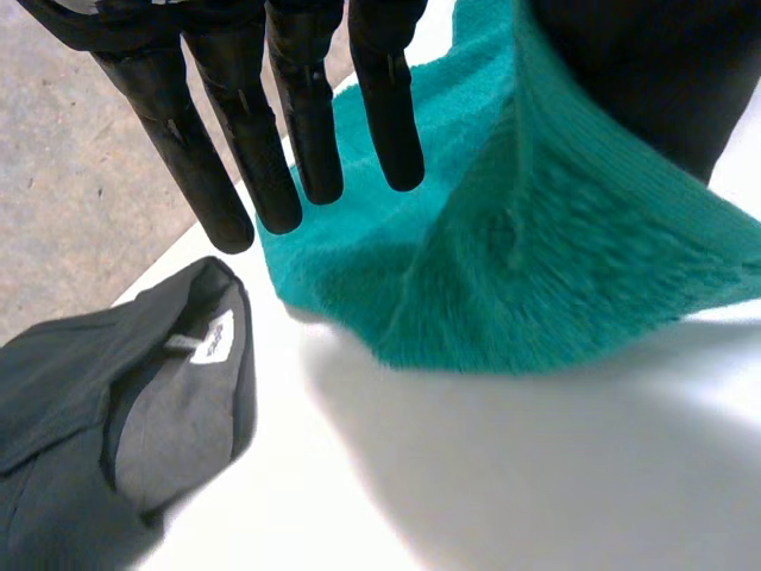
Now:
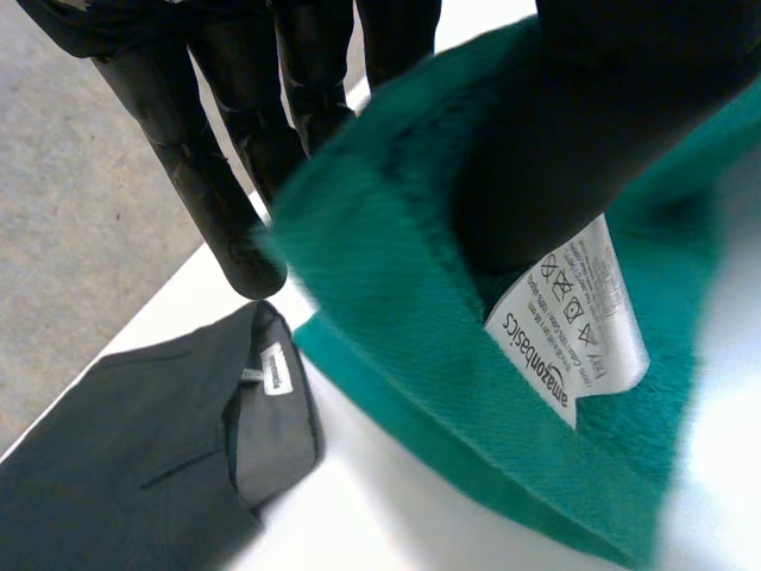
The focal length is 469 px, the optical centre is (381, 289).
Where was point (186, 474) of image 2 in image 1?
[50, 457]
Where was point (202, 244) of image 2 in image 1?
[193, 225]
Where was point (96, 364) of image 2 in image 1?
[21, 333]
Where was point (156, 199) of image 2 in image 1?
[142, 175]
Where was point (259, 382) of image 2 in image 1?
[192, 350]
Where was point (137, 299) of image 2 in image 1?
[119, 282]
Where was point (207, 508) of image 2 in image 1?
[67, 505]
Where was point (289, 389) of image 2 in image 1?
[223, 358]
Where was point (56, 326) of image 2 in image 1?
[29, 308]
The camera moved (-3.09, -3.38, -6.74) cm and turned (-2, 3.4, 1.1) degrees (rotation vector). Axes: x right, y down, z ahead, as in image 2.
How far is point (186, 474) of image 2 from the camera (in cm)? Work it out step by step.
In image 1: (50, 457)
Lens distortion: small
With the camera's turn undone = (50, 457) rotated by (2, -3.4, -1.1) degrees = (14, 453)
Shift in x = 14 - 186 = -172 px
Pixels from centre = 14 - 381 = -367 px
Depth = (focal length · move right - pixels from centre · move ahead) / shift = (469 · (-3.09) - (-367) · (-6.74)) / (-172) = (-1449.21 - 2473.58) / (-172) = -3922.79 / (-172) = 22.8 cm
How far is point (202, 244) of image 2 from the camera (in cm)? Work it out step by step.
In image 1: (193, 225)
Lens distortion: small
With the camera's turn undone = (193, 225) rotated by (2, -3.4, -1.1) degrees = (157, 210)
Shift in x = 157 - 202 = -45 px
Pixels from centre = 157 - 381 = -224 px
Depth = (focal length · move right - pixels from centre · move ahead) / shift = (469 · (-3.09) - (-224) · (-6.74)) / (-45) = (-1449.21 - 1509.76) / (-45) = -2958.97 / (-45) = 65.8 cm
